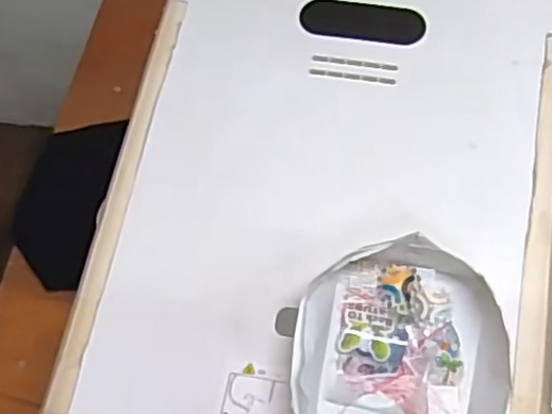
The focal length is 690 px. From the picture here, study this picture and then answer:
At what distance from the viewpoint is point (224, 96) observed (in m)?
0.667

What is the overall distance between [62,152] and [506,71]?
514 millimetres

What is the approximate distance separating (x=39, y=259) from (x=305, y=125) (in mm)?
353

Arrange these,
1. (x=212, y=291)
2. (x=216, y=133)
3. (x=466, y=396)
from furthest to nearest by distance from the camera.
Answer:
(x=216, y=133) → (x=212, y=291) → (x=466, y=396)

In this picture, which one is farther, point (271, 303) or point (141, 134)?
point (141, 134)

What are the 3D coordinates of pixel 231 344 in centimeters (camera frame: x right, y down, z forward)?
(-3.6, 11.3, 57.5)

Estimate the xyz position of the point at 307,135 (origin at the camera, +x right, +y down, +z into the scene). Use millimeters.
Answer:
(31, -66, 645)

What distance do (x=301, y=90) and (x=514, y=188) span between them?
0.218m

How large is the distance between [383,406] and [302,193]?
20.0cm

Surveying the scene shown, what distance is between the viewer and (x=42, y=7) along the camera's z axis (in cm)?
185.3

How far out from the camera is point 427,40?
652mm

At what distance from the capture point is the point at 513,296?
55.7 cm

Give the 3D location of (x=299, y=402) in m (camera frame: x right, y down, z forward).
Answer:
(0.018, 0.142, 0.502)

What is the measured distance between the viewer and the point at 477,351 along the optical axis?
1.774 feet

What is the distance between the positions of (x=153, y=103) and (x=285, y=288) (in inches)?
8.78

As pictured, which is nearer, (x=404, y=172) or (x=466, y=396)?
(x=466, y=396)

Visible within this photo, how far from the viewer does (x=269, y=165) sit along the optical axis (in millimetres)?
637

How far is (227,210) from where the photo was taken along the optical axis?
62.4 cm

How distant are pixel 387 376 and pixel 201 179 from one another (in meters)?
0.242

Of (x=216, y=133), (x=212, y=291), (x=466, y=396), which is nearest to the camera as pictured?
(x=466, y=396)

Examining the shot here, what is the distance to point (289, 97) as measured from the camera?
66.0cm

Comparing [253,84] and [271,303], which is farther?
[253,84]

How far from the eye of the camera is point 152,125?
658 mm
